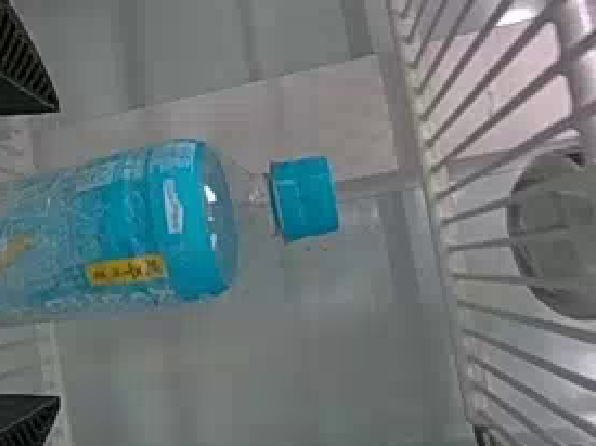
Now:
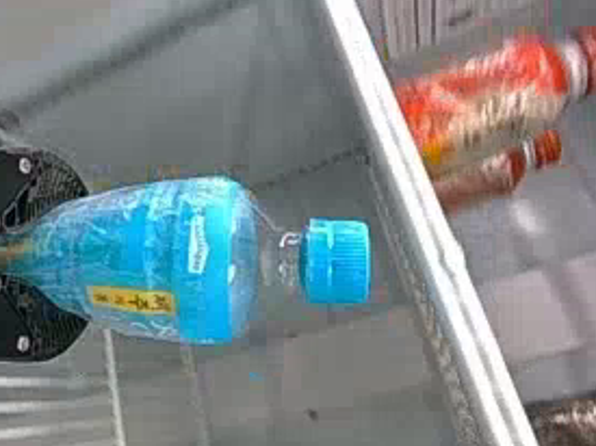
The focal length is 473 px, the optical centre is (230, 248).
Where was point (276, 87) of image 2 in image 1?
out of view
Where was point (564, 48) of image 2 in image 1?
out of view
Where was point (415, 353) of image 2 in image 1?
[377, 127]
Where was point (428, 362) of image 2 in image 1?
[395, 140]
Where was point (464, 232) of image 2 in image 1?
out of view
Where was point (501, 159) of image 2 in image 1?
out of view
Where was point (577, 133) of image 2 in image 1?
out of view
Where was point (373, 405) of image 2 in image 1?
hidden
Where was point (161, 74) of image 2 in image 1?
out of view
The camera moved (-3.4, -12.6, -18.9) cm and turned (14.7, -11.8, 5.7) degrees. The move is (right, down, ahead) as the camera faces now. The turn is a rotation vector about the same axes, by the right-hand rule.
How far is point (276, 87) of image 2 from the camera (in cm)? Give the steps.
Same point in image 1: out of view, so can't triangulate
Depth by eye ≈ 42.9 cm
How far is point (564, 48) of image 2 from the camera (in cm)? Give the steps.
Same point in image 1: out of view, so can't triangulate
Depth by eye ≈ 26.1 cm
